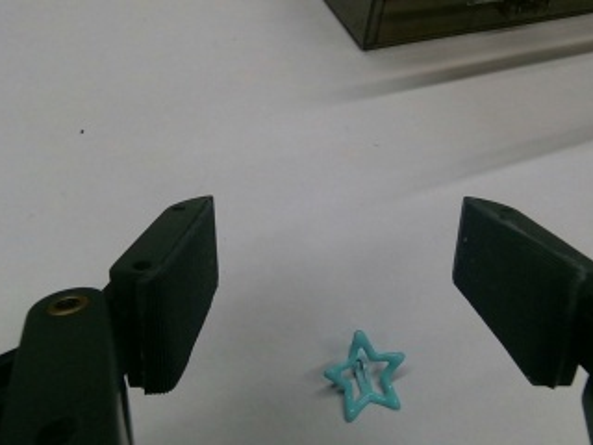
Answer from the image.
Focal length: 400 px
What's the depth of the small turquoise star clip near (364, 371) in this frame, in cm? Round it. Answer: Around 15 cm
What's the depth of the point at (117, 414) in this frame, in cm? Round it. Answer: Around 5 cm
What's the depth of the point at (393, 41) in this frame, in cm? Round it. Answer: Around 26 cm
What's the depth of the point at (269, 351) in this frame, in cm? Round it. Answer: Around 15 cm
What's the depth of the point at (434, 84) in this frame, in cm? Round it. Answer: Around 24 cm
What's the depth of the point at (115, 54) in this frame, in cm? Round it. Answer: Around 25 cm
